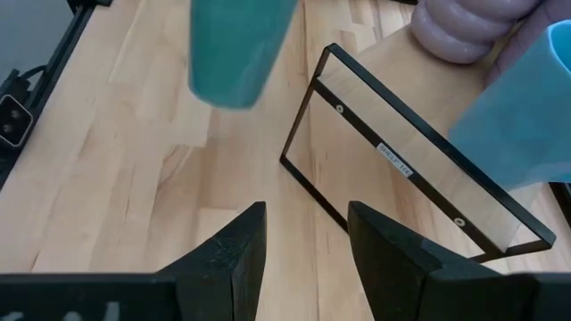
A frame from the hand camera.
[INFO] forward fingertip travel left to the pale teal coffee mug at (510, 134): 92 millimetres
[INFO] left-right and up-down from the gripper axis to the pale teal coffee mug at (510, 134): 142 millimetres to the right / 6 millimetres up
